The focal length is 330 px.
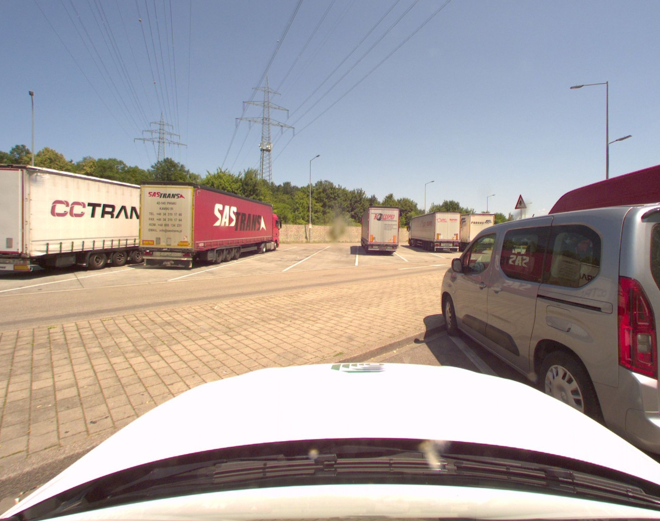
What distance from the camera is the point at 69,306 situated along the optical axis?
26.0 ft

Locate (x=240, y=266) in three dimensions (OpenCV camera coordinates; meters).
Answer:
(-4.58, 0.29, 17.39)

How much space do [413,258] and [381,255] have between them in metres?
3.60

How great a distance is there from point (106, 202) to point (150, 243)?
2.68 meters

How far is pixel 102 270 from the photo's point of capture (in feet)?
51.0

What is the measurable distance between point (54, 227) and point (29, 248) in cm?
117

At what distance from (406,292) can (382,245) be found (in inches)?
856

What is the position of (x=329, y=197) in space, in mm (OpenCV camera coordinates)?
(126, -11074, 57378)

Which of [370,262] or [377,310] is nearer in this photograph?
[377,310]

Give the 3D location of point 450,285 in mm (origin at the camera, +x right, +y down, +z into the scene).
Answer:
(1920, 392, 5074)

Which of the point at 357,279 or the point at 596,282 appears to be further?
the point at 357,279

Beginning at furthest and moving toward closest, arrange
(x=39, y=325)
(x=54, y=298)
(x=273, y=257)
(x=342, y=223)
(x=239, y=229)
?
(x=342, y=223) > (x=273, y=257) > (x=239, y=229) > (x=54, y=298) > (x=39, y=325)

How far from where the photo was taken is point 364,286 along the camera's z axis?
30.9ft

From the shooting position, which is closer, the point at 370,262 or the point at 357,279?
the point at 357,279

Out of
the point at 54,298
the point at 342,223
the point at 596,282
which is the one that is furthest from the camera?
the point at 342,223

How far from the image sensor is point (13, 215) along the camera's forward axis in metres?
12.2

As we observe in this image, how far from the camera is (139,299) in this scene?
859cm

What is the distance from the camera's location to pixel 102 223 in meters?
15.5

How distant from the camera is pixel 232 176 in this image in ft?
149

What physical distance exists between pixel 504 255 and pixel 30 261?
1560cm

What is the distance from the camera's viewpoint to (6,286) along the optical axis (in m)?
11.6

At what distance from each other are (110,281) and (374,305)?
415 inches

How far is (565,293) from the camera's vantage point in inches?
95.2
